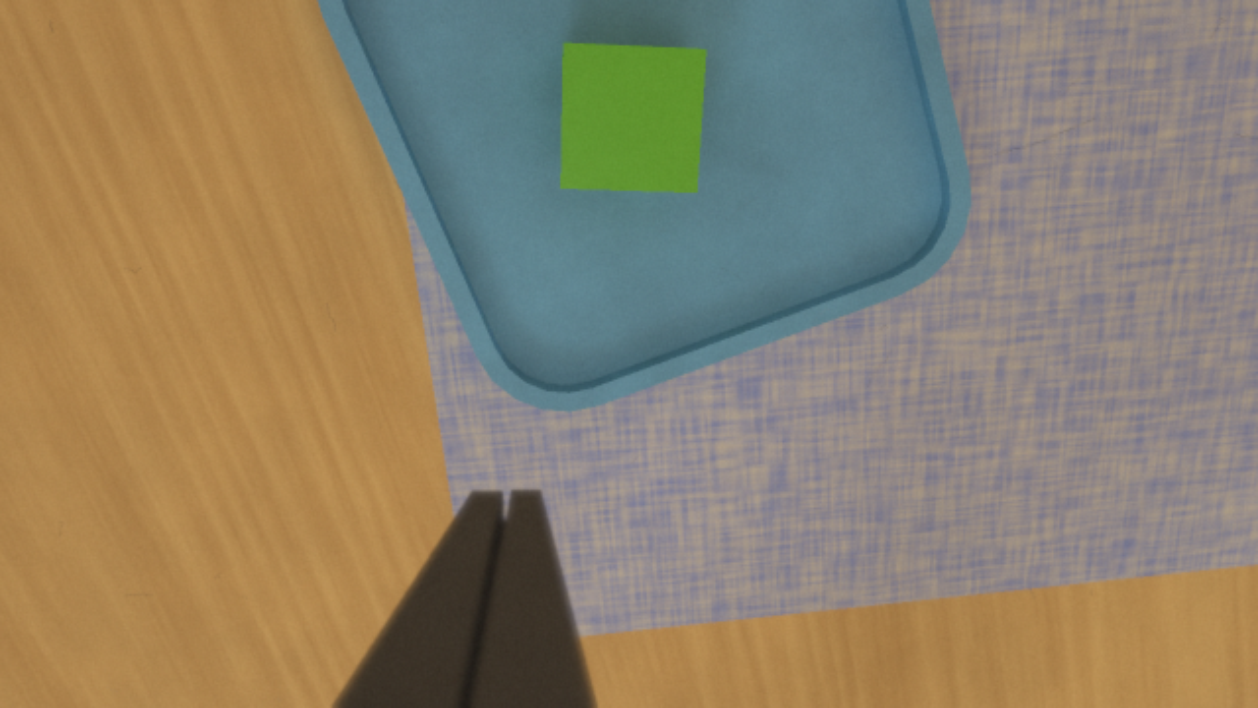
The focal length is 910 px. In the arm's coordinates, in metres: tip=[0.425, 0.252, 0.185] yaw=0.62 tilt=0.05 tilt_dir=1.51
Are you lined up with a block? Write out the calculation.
Block: pixel (631, 117)
Spot straight below the gripper: (544, 210)
Gap right in the picture ~ 0.025 m
Gap up in the picture ~ 0.032 m
Picture right, in the arm's axes = (cos(yaw), sin(yaw)) = (cos(0.62), sin(0.62)) = (0.814, 0.581)
Picture up, in the arm's axes = (-sin(yaw), cos(yaw)) = (-0.581, 0.814)
Move = gap right * picture right + gap up * picture up = 0.025 * (0.814, 0.581) + 0.032 * (-0.581, 0.814) = (0.002, 0.041) m
New position = tip + move = (0.425, 0.252) + (0.002, 0.041) = (0.427, 0.293) m
Length of the move = sqrt(0.002**2 + 0.041**2) = 0.041 m
Lined up (within 0.02 m)? 0.041 >= 0.02, so no
